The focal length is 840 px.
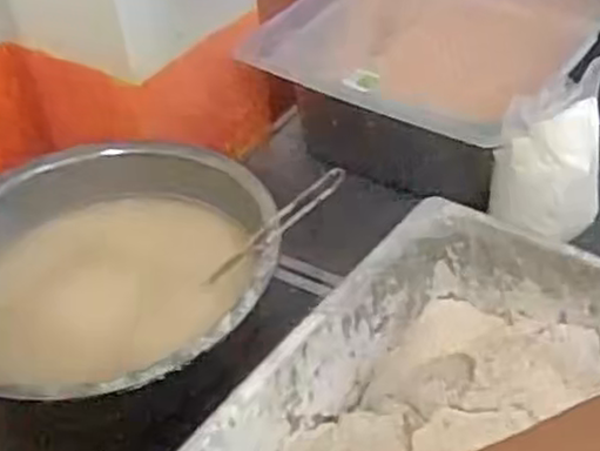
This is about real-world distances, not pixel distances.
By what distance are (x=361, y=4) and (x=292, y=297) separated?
16.62 inches

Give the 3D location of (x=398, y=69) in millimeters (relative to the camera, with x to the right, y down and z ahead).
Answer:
(137, -215, 1163)

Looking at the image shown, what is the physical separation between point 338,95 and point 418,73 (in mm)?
253

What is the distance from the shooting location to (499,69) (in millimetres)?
1172

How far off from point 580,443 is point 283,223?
406mm

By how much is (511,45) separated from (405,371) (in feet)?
1.739

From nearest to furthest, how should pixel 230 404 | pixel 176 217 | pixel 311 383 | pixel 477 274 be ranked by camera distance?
pixel 230 404
pixel 311 383
pixel 477 274
pixel 176 217

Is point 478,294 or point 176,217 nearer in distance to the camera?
point 478,294

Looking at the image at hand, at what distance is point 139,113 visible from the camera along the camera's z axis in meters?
1.050

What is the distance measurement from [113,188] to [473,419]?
48.1 cm

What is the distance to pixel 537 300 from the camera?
2.544 feet

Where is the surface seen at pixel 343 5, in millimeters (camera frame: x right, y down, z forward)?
(58, -292, 1117)

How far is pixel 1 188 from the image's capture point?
86.7 cm

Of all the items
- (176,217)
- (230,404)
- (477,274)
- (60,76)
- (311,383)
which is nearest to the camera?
(230,404)

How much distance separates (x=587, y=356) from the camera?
2.326ft

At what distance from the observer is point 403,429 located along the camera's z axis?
0.716 meters

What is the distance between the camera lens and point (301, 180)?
1140 mm

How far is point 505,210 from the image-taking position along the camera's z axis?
35.14 inches

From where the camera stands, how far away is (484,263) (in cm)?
79.5

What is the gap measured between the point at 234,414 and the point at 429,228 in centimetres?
26.7

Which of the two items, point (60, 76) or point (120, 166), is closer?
point (120, 166)

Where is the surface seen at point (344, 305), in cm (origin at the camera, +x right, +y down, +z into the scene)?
(3.9, 7.0, 73.1)
